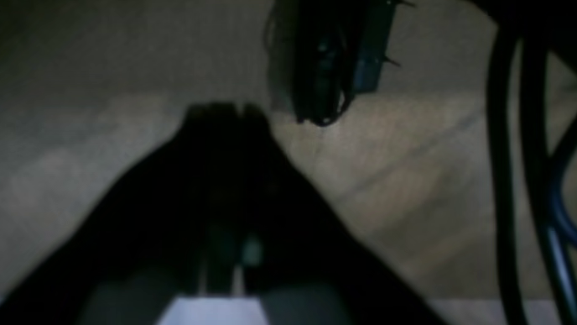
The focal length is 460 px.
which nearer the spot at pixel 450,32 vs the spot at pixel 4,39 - the spot at pixel 4,39
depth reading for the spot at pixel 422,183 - 35.2 in
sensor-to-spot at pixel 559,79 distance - 32.3 in
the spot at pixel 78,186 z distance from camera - 31.3 in
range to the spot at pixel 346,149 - 32.2 in
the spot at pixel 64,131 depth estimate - 28.1 in
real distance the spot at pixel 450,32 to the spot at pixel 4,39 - 25.3 in
